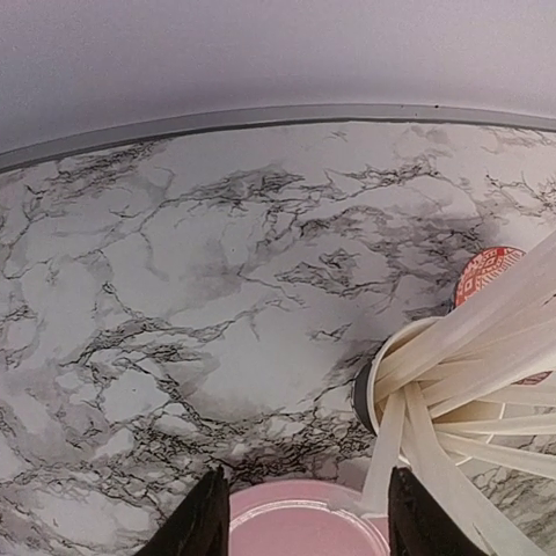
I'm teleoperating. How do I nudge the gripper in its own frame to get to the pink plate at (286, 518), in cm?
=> left 1.5cm / down 18.6cm / forward 10.4cm
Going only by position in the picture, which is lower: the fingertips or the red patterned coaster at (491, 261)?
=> the fingertips
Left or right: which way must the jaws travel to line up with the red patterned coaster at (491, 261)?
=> right
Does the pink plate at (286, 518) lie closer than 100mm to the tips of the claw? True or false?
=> false
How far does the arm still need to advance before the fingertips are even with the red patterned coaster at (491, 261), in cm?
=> about 22.7cm
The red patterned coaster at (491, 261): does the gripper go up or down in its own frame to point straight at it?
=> down
